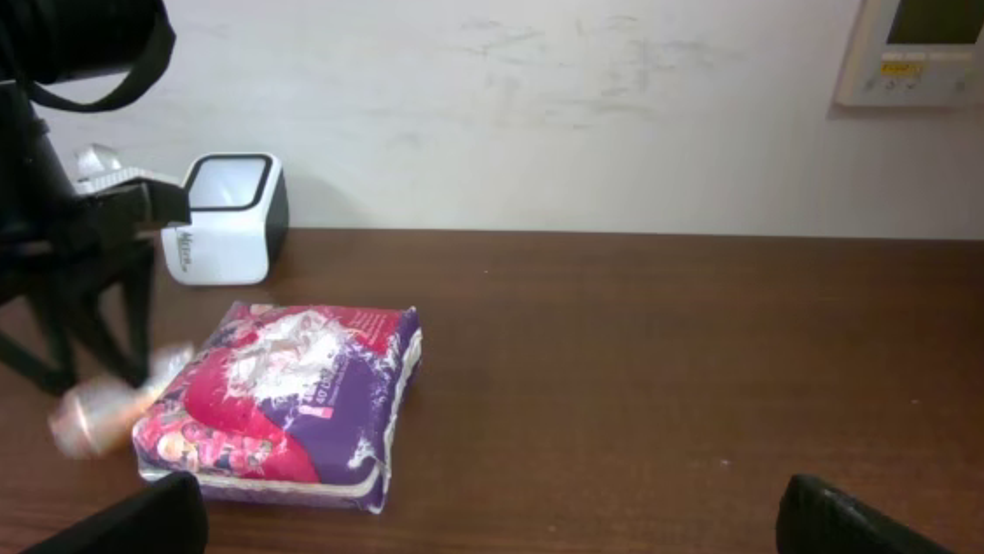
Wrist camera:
how far left-right is the red-and-purple pack @ [270, 420] relative to the hand
Reply in plain English.

0.105 m left, more or less.

Robot self-check: advance 0.3 m in gripper direction; still short of the red-and-purple pack @ [270, 420]? (yes/no)

No.

